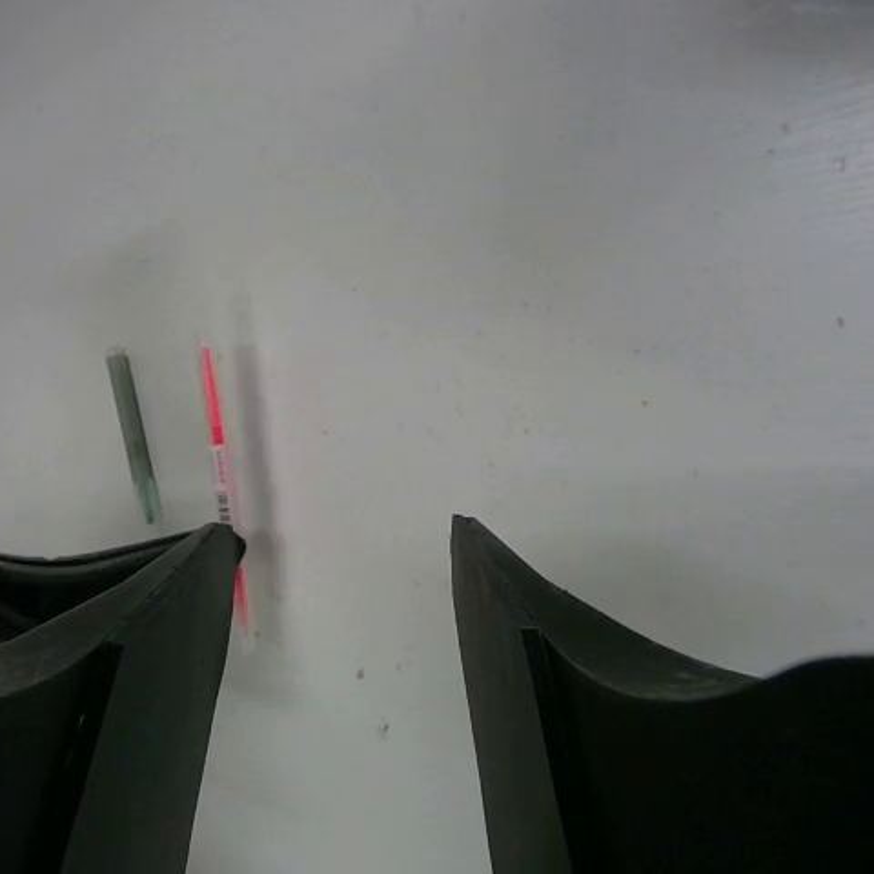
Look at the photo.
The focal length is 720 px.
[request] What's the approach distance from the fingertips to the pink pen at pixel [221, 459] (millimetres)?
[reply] 159 mm.
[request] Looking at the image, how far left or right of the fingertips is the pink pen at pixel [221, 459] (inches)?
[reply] Left 2.8 in.
